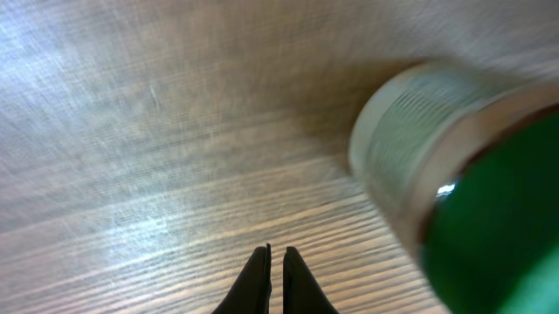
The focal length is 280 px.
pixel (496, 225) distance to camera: 6.4 centimetres.
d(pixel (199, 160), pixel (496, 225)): 10.3 centimetres.
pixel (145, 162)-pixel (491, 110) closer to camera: Pixel (491, 110).
